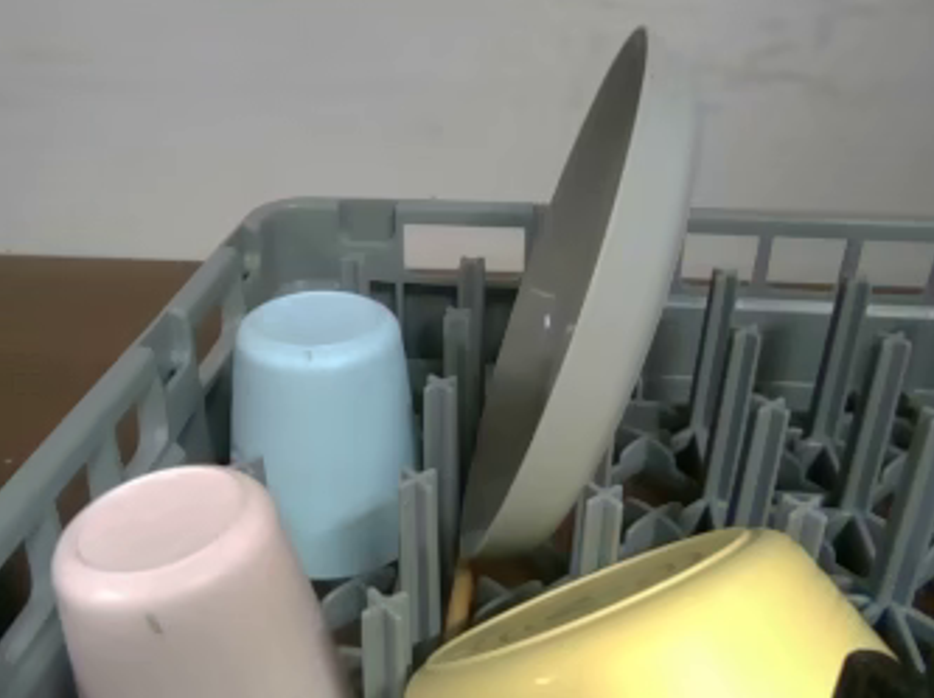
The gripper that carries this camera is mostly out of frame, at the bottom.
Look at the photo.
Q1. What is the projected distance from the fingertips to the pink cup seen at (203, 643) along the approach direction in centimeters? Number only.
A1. 9.4

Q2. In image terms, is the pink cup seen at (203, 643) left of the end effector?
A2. yes

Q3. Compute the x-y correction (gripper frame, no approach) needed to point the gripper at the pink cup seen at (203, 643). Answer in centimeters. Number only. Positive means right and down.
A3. -4.4, 7.8

